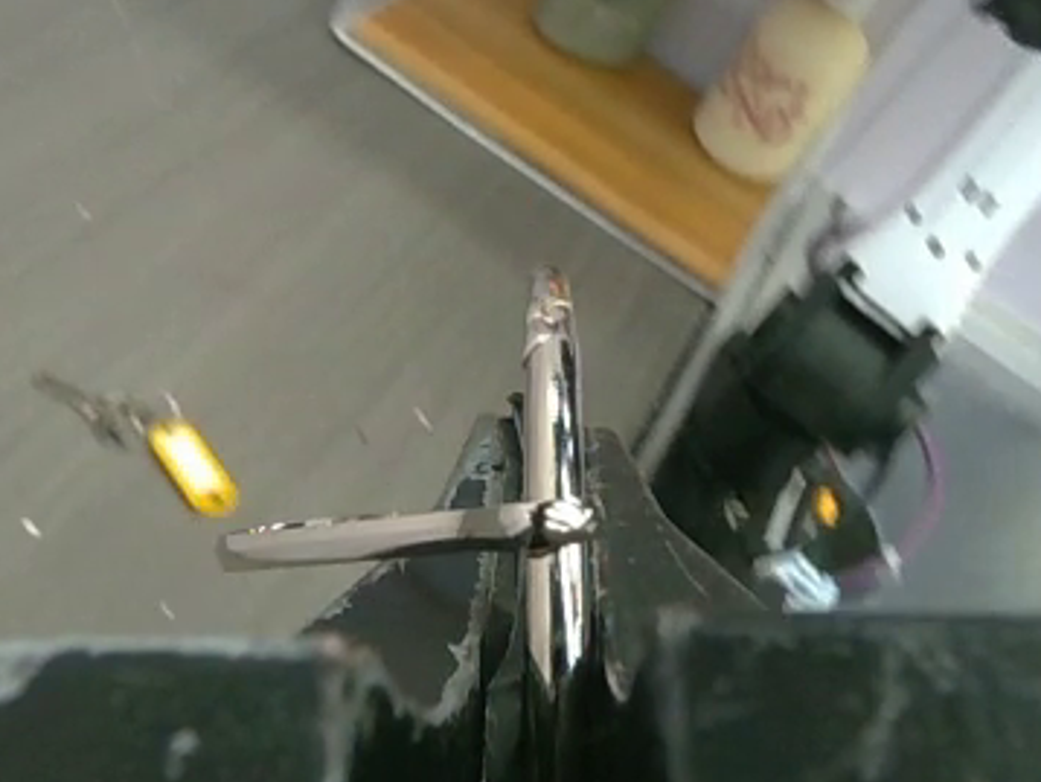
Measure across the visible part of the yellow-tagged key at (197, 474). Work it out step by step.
Actual size ≈ 5.1 cm
Edge pixels: (160, 420), (225, 514)
Size in pixels = √((225 - 160)² + (514 - 420)²) = 114 px
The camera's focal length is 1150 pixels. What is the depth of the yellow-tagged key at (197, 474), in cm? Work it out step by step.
Depth = focal length · actual size / size in pixels = 1150 · 5.1 / 114 = 51.4 cm
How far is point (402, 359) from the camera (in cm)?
58.2
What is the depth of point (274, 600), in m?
0.471
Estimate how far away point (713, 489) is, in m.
0.607
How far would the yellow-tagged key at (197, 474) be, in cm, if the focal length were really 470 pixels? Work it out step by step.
Depth = focal length · actual size / size in pixels = 470 · 5.1 / 114 = 21.0 cm
